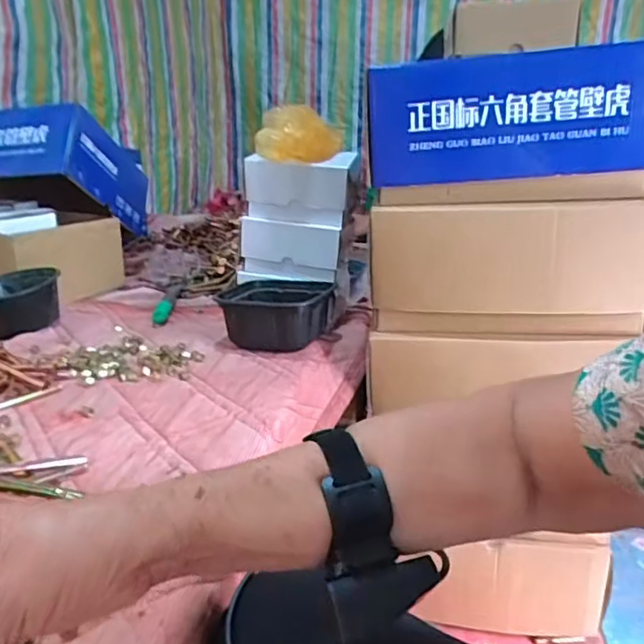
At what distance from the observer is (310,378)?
806 millimetres

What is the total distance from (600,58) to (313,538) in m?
0.680

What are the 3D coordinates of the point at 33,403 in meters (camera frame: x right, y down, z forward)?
(-0.359, 0.102, 0.709)

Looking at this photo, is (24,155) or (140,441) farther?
(24,155)

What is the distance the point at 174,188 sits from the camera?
7.180 ft

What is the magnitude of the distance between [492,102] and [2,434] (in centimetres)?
71.2

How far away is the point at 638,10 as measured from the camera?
225.8 centimetres

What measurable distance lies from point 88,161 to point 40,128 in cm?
9.8

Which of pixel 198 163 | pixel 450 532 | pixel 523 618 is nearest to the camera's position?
pixel 450 532

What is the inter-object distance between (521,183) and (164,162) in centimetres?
163.7

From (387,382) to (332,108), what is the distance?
196.6 cm

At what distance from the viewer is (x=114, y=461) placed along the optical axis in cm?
59.0

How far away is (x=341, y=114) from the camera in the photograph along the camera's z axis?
8.376 feet

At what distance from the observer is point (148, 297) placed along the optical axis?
1185 millimetres

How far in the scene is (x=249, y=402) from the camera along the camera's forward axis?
70.9 centimetres

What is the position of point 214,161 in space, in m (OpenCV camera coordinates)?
(-0.465, -0.692, 2.463)

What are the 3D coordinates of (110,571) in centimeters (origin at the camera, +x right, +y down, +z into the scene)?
(-9.9, 11.6, 26.5)

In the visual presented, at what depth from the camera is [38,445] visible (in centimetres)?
62.0

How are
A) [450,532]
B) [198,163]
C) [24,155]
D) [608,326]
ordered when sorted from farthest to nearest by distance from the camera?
[198,163]
[24,155]
[608,326]
[450,532]

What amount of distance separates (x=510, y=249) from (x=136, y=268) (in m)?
0.913

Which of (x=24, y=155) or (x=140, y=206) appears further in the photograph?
(x=140, y=206)

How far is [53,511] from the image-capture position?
0.269m

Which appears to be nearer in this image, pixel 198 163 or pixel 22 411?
pixel 22 411
